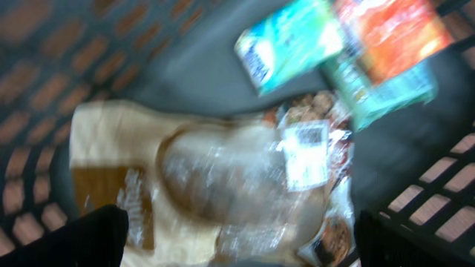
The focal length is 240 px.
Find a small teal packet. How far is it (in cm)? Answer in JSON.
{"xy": [287, 44], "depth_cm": 18.6}
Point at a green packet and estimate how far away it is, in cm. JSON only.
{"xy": [372, 101], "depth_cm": 19.0}
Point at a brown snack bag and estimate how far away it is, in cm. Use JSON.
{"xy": [107, 185], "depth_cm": 18.0}
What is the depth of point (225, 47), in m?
0.224
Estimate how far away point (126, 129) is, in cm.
18.2
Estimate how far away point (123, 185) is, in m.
0.178
